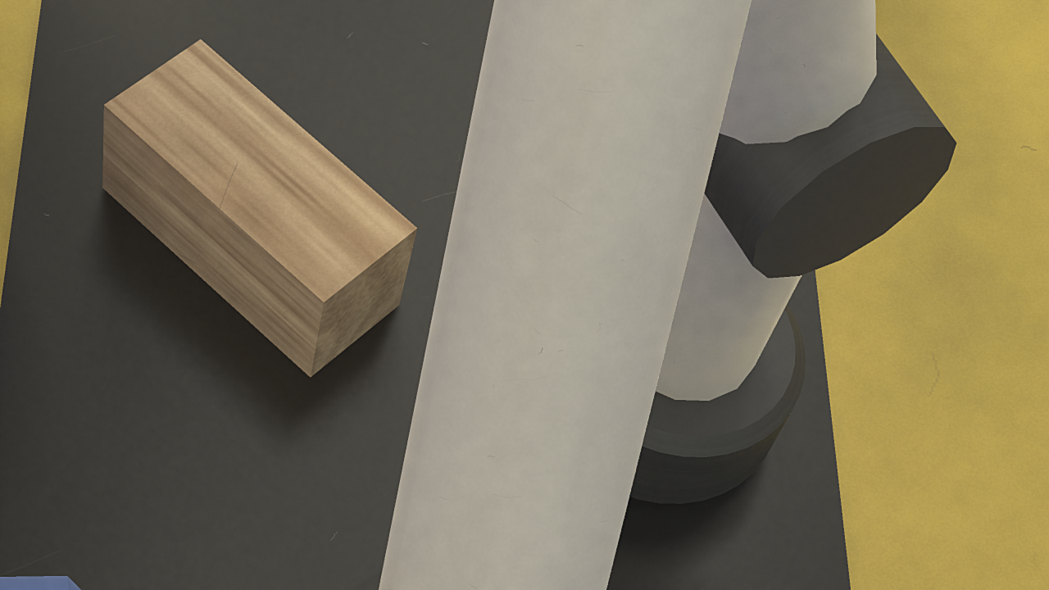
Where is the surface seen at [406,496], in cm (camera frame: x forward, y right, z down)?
(37.3, -2.1, 3.5)

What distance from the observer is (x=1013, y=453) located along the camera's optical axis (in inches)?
24.13

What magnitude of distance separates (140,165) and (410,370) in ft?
0.30

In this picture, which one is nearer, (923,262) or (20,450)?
(20,450)

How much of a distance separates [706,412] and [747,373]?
0.02m

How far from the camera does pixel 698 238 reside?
0.51 meters

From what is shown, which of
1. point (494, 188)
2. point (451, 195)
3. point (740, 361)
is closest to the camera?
point (494, 188)

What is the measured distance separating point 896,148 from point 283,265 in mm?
174

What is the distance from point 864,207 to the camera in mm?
480

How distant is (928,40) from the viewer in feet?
2.28

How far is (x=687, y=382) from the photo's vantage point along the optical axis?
552 mm

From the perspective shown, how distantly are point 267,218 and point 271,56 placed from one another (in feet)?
0.31

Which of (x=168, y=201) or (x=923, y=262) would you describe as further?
(x=923, y=262)

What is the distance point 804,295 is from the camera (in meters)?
0.63

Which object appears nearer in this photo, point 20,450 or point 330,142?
point 20,450

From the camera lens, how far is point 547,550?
1.187ft

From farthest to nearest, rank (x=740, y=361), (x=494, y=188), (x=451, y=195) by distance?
1. (x=451, y=195)
2. (x=740, y=361)
3. (x=494, y=188)

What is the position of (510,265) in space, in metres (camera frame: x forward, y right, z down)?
(0.343, -0.002, -0.005)

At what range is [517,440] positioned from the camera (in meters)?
0.35

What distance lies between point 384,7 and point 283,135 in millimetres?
96

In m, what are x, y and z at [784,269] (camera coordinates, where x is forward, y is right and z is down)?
(0.487, 0.060, -0.006)

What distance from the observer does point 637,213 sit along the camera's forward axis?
1.109ft
